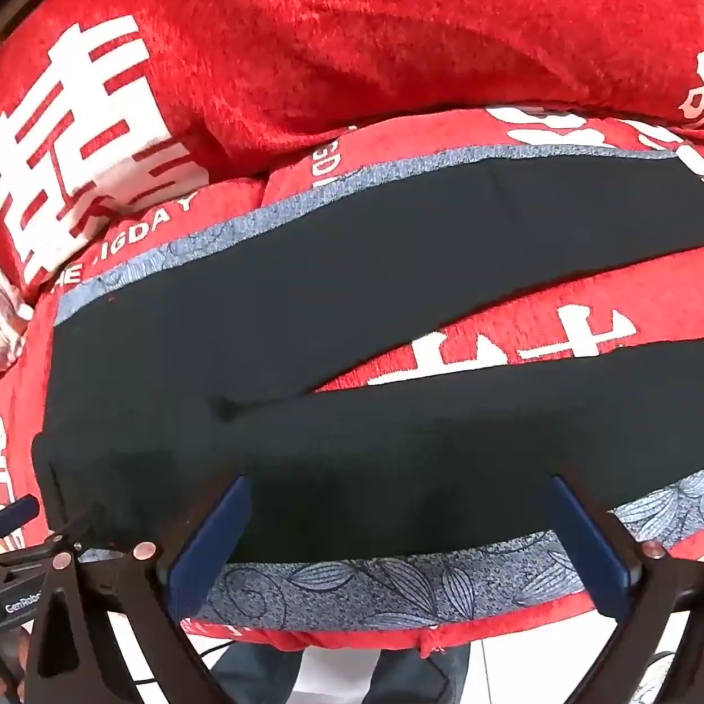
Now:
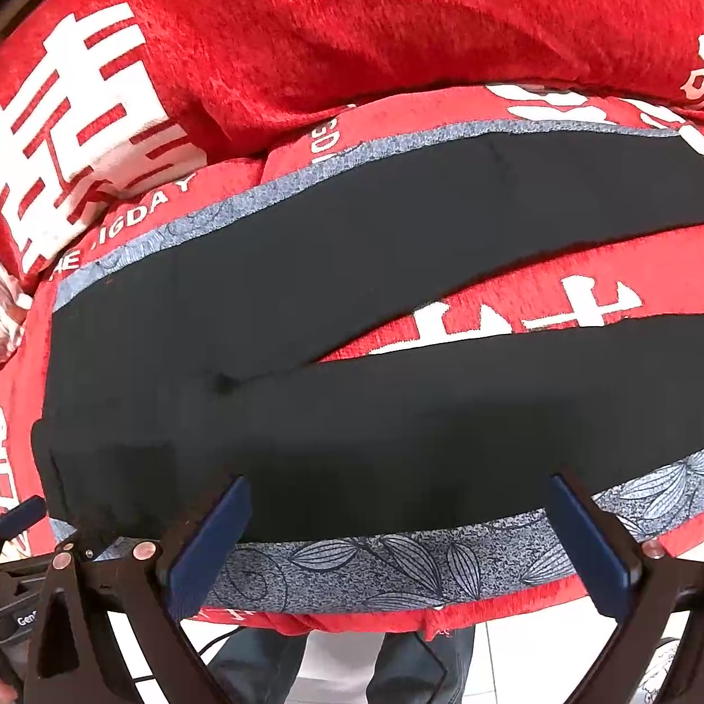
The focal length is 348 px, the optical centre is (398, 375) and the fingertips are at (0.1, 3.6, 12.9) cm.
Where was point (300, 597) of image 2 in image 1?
[298, 616]
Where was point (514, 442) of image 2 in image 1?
[509, 469]
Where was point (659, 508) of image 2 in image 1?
[650, 532]
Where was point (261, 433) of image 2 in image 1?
[262, 456]
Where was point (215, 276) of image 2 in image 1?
[217, 299]
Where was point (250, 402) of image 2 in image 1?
[252, 427]
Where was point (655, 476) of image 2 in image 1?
[646, 501]
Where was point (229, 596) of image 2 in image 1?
[228, 613]
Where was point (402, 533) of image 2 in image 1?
[398, 556]
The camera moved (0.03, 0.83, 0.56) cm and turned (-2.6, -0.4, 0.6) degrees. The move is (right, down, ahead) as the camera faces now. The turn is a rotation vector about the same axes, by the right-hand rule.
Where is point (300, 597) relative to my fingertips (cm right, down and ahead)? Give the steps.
Same point in image 1: (298, 616)
Lens distortion: too large to triangulate
Depth by eye ≈ 20.4 cm
Right of the camera ≈ -7.0 cm
Down from the camera ≈ 15.8 cm
Offset = (right, down, depth) − fingertips = (-7.0, 15.8, 20.4) − (0.1, 3.6, 12.9) = (-7.1, 12.2, 7.5) cm
Between the fingers? no
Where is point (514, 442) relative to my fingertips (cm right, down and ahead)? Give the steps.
Same point in image 1: (509, 469)
Lens distortion: too large to triangulate
Depth by eye ≈ 19.4 cm
Right of the camera ≈ 6.8 cm
Down from the camera ≈ 3.9 cm
Offset = (right, down, depth) − fingertips = (6.8, 3.9, 19.4) − (0.1, 3.6, 12.9) = (6.7, 0.3, 6.5) cm
Between the fingers? no
